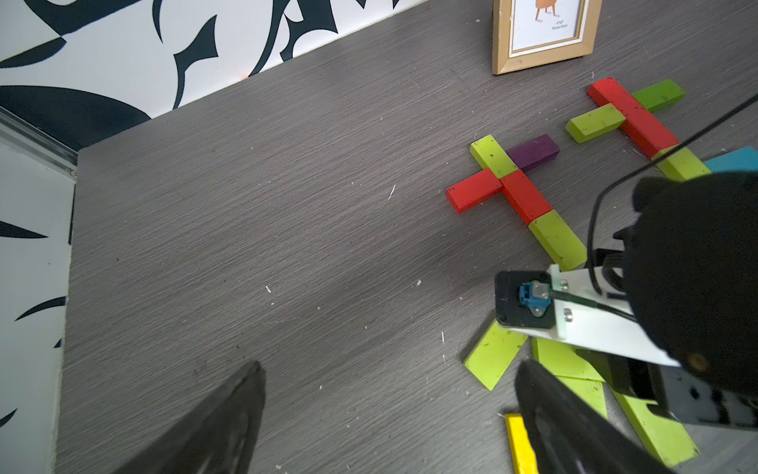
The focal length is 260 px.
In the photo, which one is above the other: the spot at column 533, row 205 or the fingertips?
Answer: In the photo, the spot at column 533, row 205 is above the fingertips.
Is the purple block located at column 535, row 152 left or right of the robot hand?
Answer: From what I can see, right.
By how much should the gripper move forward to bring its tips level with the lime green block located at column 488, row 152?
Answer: 10.9in ahead.
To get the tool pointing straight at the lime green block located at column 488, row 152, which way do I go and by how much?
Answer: Slide 5.0in right and 0.7in up.
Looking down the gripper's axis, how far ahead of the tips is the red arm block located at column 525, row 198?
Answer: About 8.7in, forward only.
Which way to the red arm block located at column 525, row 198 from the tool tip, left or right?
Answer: Right for the red arm block located at column 525, row 198.
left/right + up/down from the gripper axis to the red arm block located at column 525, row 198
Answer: Go 6.2in right and 0.8in down.
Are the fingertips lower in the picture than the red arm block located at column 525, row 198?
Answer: Yes.
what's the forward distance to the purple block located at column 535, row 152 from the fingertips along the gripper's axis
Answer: Roughly 10.6in.
